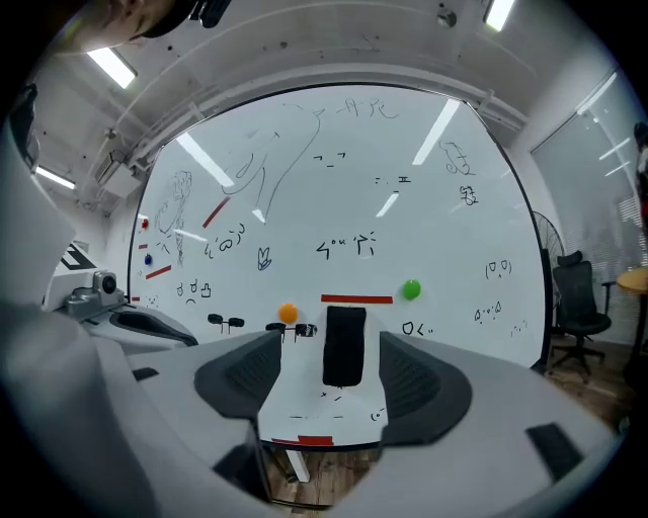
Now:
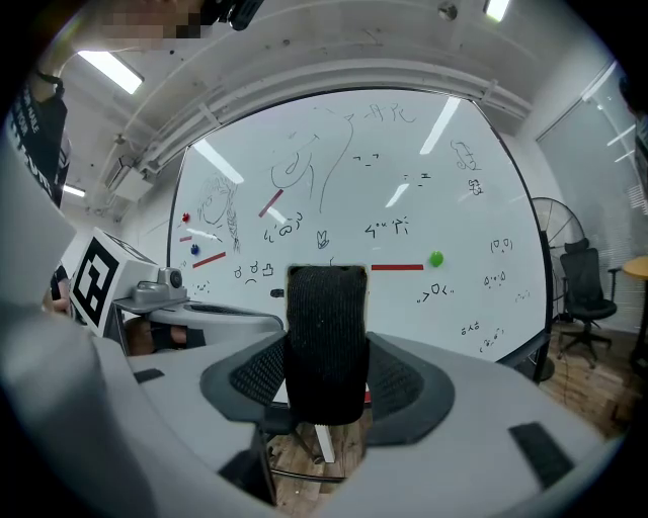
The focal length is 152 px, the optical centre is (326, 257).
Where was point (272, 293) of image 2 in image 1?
[210, 318]
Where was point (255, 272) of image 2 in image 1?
[194, 292]
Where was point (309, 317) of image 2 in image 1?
moved
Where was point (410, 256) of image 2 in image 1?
[374, 285]
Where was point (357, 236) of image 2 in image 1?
[307, 256]
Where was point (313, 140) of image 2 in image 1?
[272, 138]
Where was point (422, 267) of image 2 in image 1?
[391, 300]
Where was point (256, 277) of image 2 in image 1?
[195, 298]
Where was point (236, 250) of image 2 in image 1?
[180, 264]
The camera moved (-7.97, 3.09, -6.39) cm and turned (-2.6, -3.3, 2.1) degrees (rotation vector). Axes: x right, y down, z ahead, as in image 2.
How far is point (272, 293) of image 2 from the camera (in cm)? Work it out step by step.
Same point in image 1: (210, 318)
Lens distortion: too large to triangulate
Depth by eye: about 30.8 cm
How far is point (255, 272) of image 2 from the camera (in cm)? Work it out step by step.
Same point in image 1: (194, 292)
Lens distortion: too large to triangulate
Depth by eye: about 31.9 cm
